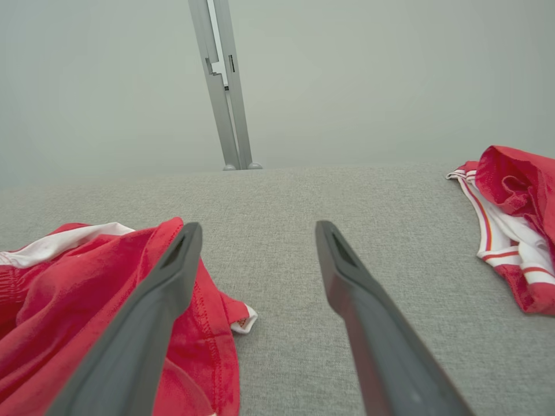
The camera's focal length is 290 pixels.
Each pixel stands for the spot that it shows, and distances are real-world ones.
Pixel (260, 99) lies at a distance from pixel (452, 227) of about 52 cm.
The camera depth at pixel (269, 159) is 76 cm.
Of pixel (293, 134) and pixel (452, 227), the more remote from the camera is pixel (293, 134).
Looking through the camera, pixel (162, 209) is about 35 cm away.
The camera depth at pixel (260, 99) is 67 cm.
In camera coordinates, pixel (82, 39) has a depth of 62 cm.
The estimated depth of pixel (85, 307) from the camera is 16 cm.
